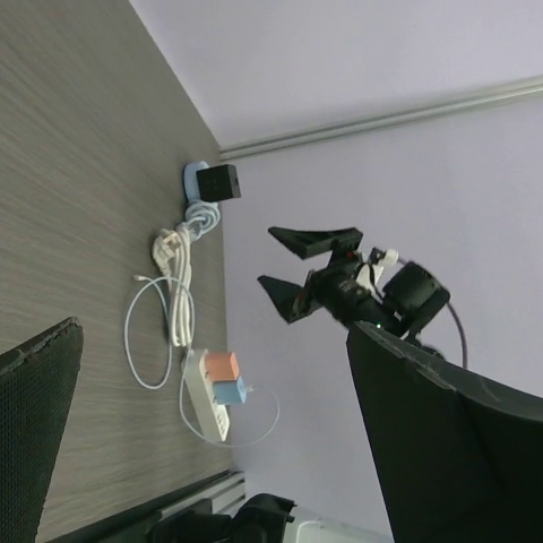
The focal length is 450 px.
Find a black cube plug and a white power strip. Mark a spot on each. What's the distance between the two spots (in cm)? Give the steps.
Black cube plug: pixel (218, 183), depth ≈ 77.4 cm
White power strip: pixel (213, 417), depth ≈ 70.6 cm
Gap across the image ≈ 38.6 cm
Depth gap = 77.4 - 70.6 = 6.8 cm
Total distance = √(gap across the image² + depth gap²) = √(38.6² + 6.8²) = 39.2 cm
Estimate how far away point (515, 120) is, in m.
0.909
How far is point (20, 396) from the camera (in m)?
0.101
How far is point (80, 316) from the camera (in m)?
0.456
